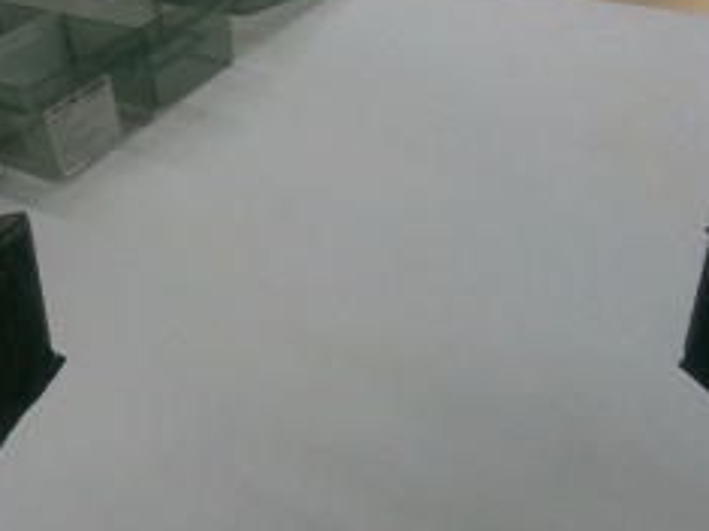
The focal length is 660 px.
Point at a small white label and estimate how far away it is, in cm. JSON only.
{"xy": [82, 119], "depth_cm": 25.6}
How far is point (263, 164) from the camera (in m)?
0.267
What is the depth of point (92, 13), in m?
0.304
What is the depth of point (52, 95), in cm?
23.9
